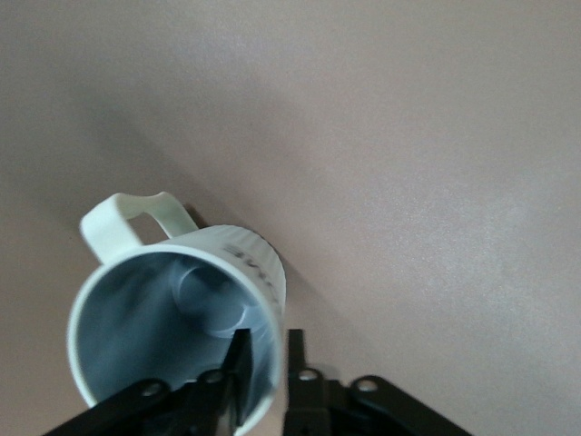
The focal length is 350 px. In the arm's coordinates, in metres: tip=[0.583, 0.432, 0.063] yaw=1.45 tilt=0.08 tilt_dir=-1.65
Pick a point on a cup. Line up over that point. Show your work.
Cup: at (160, 311)
Spot straight below the gripper: (269, 347)
Error right in the picture ~ -0.069 m
Error up in the picture ~ 0.003 m
Picture right, in the arm's axes = (cos(yaw), sin(yaw)) = (cos(1.45), sin(1.45)) = (0.121, 0.993)
Picture up, in the arm's axes = (-sin(yaw), cos(yaw)) = (-0.993, 0.121)
Move = error right * picture right + error up * picture up = -0.069 * (0.121, 0.993) + 0.003 * (-0.993, 0.121) = (-0.011, -0.068) m
New position = tip + move = (0.583, 0.432) + (-0.011, -0.068) = (0.572, 0.364) m
Distance to move = sqrt((-0.011)**2 + (-0.068)**2) = 0.069 m
Already lined up (within 0.02 m)? 0.069 >= 0.02, so no
